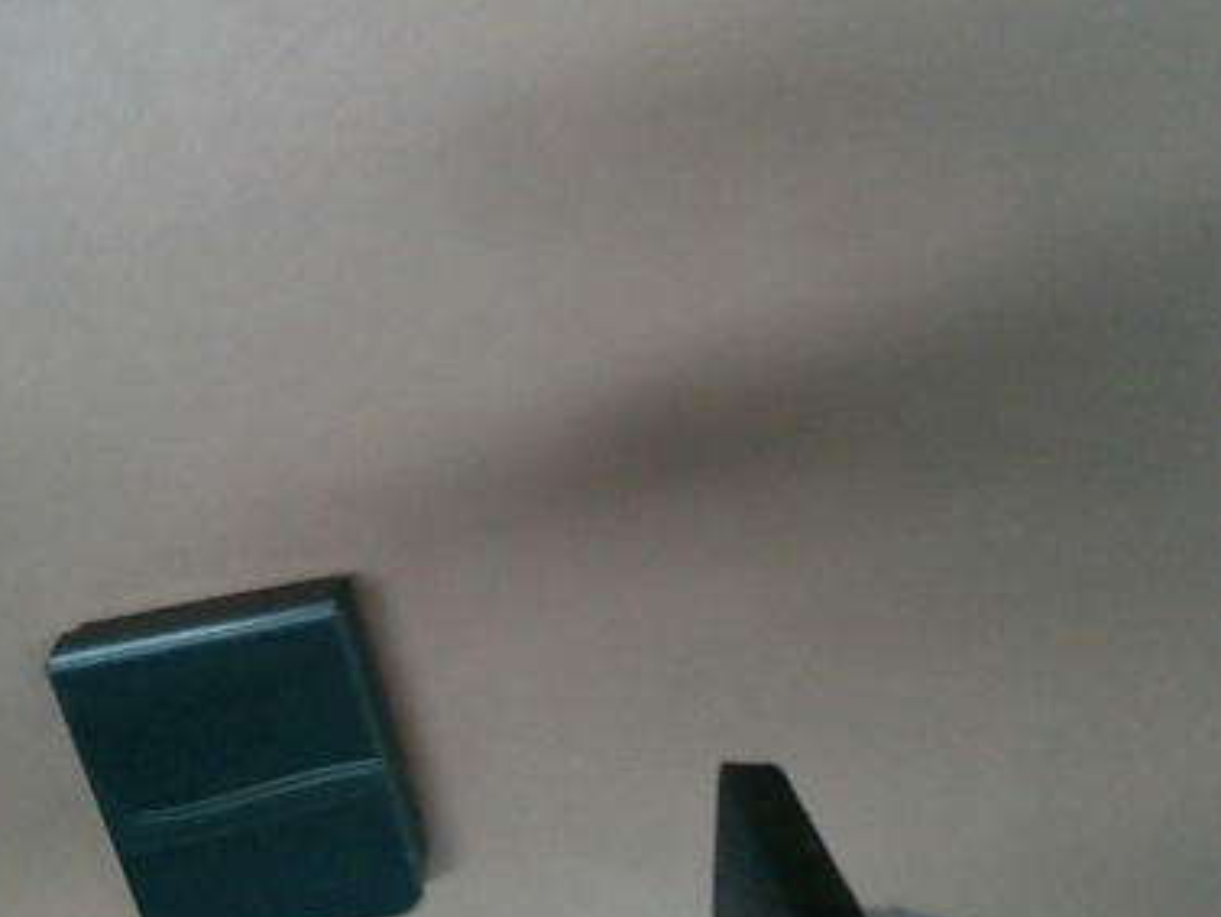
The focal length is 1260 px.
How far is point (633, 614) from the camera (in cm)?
28.8
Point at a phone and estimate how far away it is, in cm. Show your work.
Position in the image: (241, 763)
Opposite edges: (98, 812), (393, 726)
Span in pixels = sqrt((393 - 98)**2 + (812 - 726)**2) = 307 px
Actual span ~ 7.5 cm
Distance = focal length * actual span / span in pixels = 1260 * 7.5 / 307 = 30.8 cm
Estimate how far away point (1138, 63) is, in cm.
24.7
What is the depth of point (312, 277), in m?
0.27
